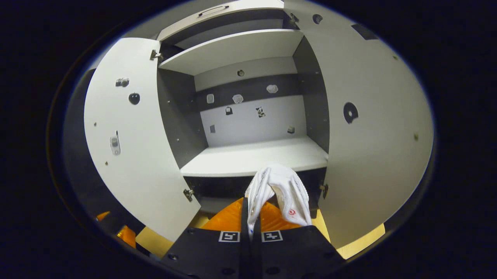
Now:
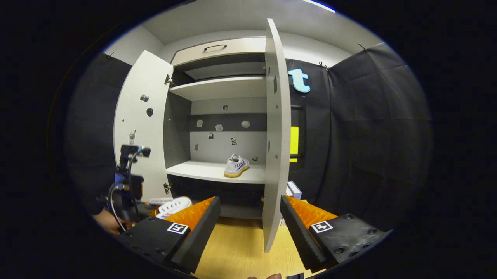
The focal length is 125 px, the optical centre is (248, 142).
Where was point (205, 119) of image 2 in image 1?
[216, 92]
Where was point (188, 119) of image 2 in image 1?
[193, 97]
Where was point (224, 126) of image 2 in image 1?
[244, 95]
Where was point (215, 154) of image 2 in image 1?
[240, 133]
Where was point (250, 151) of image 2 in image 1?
[284, 122]
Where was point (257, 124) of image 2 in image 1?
[287, 87]
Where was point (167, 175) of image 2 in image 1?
[185, 178]
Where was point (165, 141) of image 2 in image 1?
[169, 131]
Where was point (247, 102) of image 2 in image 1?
[267, 63]
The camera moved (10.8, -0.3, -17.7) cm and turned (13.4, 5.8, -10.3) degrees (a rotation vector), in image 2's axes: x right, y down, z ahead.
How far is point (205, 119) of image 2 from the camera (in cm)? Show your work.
In image 1: (216, 92)
Lens distortion: too large to triangulate
Depth by eye ≈ 74.9 cm
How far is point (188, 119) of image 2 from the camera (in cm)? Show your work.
In image 1: (193, 97)
Lens distortion: too large to triangulate
Depth by eye ≈ 71.9 cm
